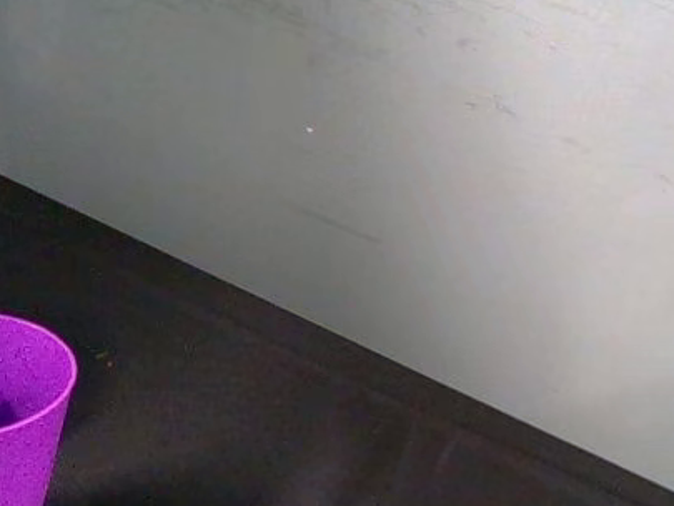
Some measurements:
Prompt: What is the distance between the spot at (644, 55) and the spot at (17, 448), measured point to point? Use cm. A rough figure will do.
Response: 59 cm

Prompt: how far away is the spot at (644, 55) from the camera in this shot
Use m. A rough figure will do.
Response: 0.58 m

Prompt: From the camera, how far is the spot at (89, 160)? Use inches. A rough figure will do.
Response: 35 in

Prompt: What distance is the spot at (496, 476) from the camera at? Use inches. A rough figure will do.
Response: 14 in

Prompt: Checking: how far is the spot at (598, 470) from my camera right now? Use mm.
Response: 370 mm

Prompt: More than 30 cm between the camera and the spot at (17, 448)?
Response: no

